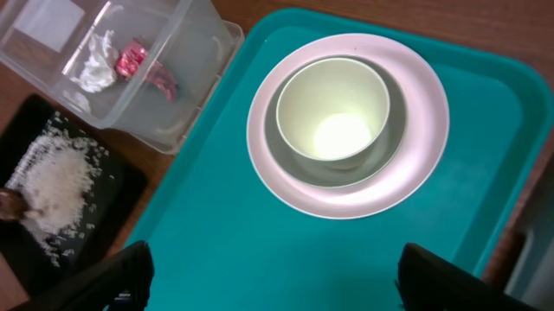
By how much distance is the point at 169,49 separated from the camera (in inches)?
10.66

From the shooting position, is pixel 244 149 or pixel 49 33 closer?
pixel 244 149

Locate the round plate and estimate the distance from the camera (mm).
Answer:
(415,155), 244 mm

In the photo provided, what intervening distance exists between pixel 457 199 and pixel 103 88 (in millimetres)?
467

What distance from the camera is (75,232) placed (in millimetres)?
372

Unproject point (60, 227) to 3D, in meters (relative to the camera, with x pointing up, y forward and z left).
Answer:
(-0.102, 0.384, 0.296)

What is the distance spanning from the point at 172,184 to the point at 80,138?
0.201 meters

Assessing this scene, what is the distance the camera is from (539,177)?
8.57 inches

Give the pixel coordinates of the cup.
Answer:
[333, 130]

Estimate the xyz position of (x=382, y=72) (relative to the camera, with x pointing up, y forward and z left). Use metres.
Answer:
(0.068, 0.231, -0.089)

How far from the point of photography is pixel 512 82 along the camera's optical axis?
0.238m

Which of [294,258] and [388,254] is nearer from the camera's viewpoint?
[388,254]

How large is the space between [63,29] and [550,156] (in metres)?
0.634

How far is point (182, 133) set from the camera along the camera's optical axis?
0.356 metres

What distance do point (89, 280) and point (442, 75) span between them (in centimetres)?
30.4

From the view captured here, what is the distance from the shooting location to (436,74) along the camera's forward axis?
0.876 ft

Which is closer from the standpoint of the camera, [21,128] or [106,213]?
[106,213]

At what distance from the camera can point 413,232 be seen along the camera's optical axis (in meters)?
0.239

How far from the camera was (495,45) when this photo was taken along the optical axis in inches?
10.21
